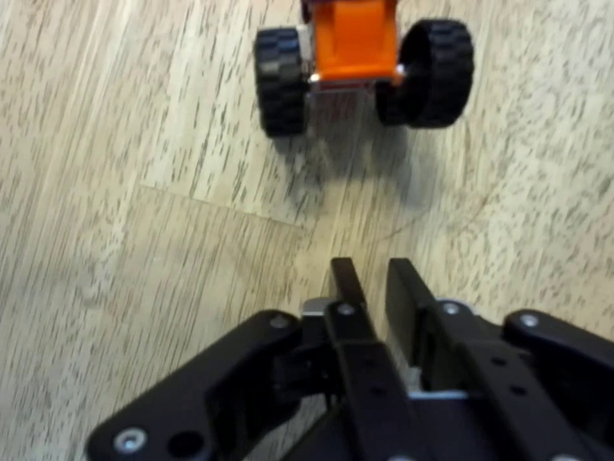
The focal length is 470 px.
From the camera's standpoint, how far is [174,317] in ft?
0.564

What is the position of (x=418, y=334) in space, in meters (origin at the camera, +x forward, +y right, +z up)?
(0.136, 0.032, -0.030)

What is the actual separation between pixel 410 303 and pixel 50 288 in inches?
5.12

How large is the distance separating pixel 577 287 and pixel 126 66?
0.184 metres

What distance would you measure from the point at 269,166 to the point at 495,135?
0.083 meters

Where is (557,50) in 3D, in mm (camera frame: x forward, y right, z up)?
(175, 91, 66)

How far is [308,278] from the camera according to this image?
0.173m

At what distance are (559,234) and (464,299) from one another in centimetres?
4.2

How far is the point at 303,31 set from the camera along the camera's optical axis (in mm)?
123

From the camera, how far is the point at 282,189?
0.568 ft

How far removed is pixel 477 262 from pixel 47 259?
15.9 cm

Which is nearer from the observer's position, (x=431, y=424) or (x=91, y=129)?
(x=431, y=424)

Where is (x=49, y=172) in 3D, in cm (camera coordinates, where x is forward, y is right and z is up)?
(17.2, -9.6, 2.2)

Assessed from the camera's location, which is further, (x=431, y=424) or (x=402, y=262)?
(x=402, y=262)

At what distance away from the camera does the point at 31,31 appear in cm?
17.3

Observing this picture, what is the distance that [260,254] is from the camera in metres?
0.173

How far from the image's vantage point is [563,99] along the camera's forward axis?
17.5cm

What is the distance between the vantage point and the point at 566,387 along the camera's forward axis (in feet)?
0.373

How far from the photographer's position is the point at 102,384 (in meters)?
0.171

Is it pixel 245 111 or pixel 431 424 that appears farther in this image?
pixel 245 111
